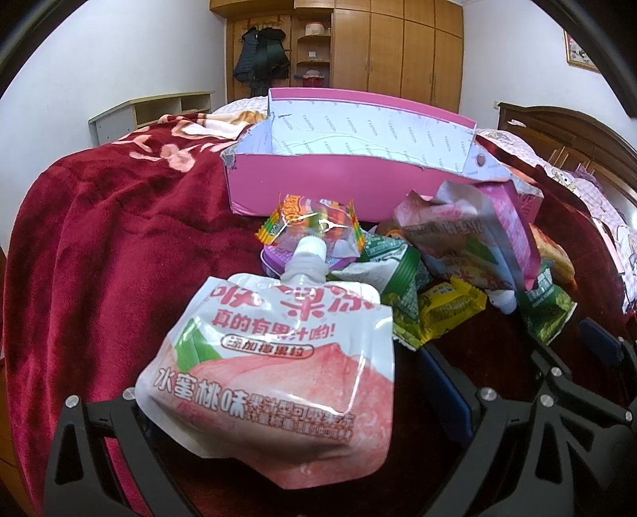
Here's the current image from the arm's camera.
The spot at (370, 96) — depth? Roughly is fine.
Around 23cm
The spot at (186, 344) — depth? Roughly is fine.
Around 7cm
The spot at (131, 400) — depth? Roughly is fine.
Around 6cm
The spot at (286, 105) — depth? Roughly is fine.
Around 24cm
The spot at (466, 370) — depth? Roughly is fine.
Around 9cm
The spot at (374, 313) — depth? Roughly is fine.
Around 7cm
